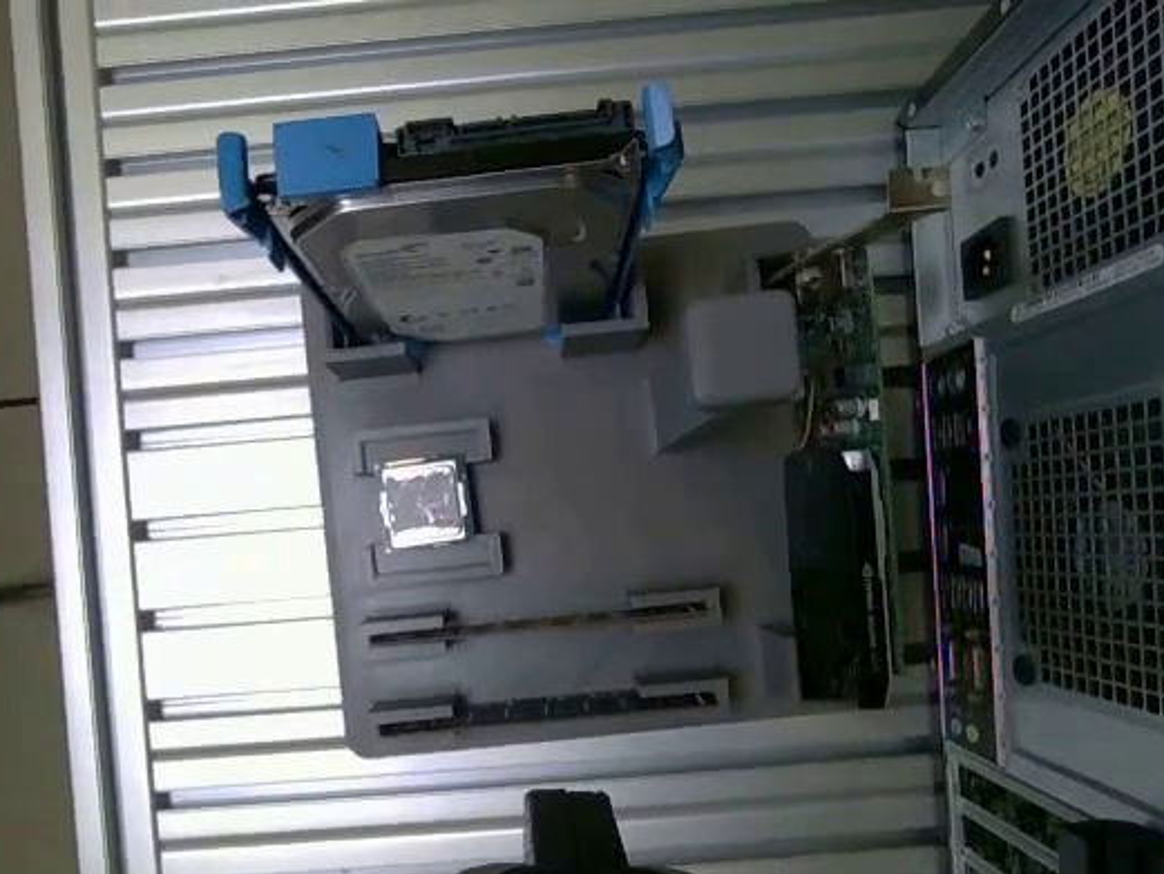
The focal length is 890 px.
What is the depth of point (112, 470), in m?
0.38
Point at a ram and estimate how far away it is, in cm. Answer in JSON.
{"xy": [550, 709], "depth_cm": 37.2}
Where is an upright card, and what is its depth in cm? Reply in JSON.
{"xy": [843, 537], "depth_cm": 30.3}
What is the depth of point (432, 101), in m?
0.38
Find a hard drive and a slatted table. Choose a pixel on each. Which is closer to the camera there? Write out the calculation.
Hard drive: pixel (461, 249), depth ≈ 26.4 cm
Slatted table: pixel (217, 448), depth ≈ 38.3 cm
Compare the depths: 26.4 < 38.3
Answer: hard drive
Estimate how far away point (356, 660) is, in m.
0.38
